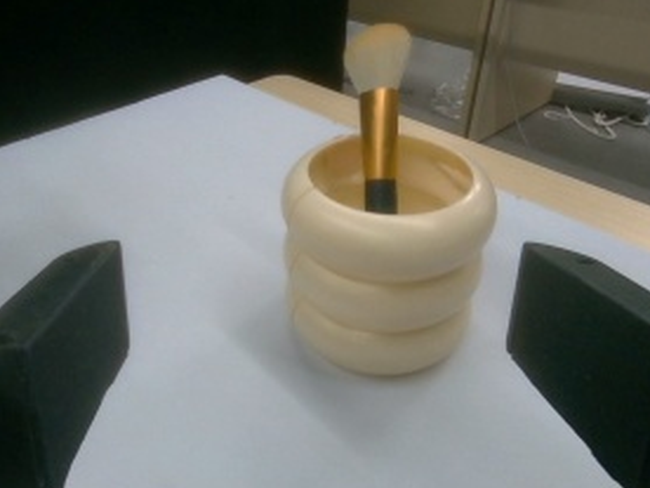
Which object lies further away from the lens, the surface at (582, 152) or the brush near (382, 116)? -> the surface at (582, 152)
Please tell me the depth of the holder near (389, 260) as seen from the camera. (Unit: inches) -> 8.8 inches
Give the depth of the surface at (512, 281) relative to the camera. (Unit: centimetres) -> 33.9 centimetres
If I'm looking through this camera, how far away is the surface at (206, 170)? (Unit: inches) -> 17.3 inches
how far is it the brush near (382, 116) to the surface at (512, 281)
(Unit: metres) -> 0.146 metres
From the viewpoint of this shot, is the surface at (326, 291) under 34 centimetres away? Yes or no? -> yes
